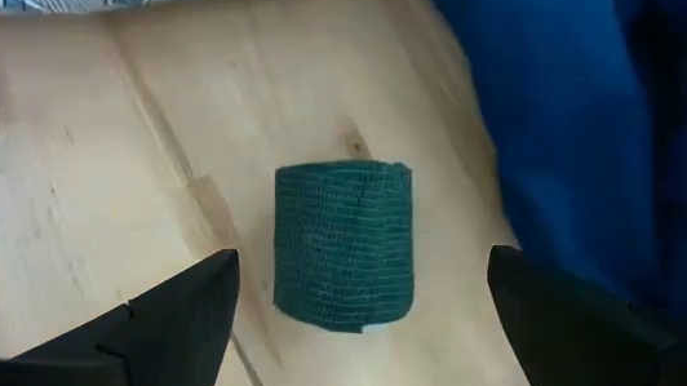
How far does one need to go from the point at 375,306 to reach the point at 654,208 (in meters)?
0.10

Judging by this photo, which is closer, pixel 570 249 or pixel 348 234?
pixel 348 234

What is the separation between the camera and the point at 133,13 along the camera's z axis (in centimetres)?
18.1

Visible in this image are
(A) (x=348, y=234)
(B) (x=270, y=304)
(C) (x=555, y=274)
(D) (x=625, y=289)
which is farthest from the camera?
(B) (x=270, y=304)

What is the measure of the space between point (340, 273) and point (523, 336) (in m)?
0.05

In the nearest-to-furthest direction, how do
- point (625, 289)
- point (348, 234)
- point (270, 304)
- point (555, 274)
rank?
1. point (555, 274)
2. point (348, 234)
3. point (625, 289)
4. point (270, 304)

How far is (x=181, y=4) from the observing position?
0.18 meters

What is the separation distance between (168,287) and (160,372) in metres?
0.02

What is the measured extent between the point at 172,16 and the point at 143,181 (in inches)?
2.84

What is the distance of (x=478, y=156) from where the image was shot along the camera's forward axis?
16.8cm

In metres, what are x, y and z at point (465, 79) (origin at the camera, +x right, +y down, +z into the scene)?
(0.049, -0.045, 0.169)

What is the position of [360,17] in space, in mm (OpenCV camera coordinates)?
(7, -72, 173)

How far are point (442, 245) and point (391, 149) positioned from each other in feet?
0.14

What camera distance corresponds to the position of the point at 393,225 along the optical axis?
0.13m

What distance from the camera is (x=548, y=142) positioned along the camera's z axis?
146 mm

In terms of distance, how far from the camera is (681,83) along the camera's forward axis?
12.8 cm

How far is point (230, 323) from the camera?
99 mm

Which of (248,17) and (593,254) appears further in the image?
(248,17)

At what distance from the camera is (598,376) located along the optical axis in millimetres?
69

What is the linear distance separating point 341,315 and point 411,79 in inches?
3.89

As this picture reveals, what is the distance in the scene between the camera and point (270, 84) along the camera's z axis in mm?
176

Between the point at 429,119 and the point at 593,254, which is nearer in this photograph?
the point at 593,254

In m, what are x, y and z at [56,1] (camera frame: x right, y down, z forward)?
(-0.107, -0.071, 0.153)
